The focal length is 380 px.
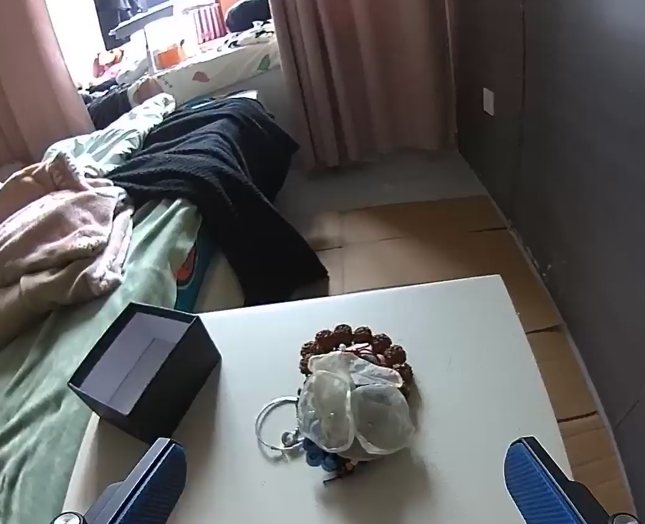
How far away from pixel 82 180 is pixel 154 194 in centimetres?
15.9

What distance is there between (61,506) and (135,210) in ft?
1.919

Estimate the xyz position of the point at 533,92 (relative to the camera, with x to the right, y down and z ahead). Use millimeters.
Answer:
(531, -470, 826)

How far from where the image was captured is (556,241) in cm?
84.5

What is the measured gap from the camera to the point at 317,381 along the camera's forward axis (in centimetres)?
25.7

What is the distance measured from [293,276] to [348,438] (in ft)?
2.745

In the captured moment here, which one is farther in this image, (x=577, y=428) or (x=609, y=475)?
(x=577, y=428)

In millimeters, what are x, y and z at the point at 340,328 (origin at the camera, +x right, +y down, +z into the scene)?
(16, 57, 330)

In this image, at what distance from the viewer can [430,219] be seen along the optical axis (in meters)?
1.279

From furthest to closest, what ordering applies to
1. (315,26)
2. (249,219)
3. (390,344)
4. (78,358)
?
(315,26) > (249,219) > (78,358) > (390,344)

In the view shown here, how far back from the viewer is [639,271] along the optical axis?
506mm

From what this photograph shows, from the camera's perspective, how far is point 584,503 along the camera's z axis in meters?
0.058

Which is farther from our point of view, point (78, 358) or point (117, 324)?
point (78, 358)

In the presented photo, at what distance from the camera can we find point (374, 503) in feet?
0.735

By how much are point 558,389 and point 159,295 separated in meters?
0.804

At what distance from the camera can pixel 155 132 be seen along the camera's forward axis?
1.140m

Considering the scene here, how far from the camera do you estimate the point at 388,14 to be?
1.273 metres

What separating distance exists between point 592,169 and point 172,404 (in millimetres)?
820

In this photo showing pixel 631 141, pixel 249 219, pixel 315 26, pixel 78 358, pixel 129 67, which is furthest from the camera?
pixel 129 67

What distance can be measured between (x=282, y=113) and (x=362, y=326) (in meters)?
1.434

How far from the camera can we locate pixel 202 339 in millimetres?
337

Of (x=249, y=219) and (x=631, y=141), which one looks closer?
(x=631, y=141)

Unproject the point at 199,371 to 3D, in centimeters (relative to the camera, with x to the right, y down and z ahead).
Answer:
(-11.6, 9.8, 33.5)
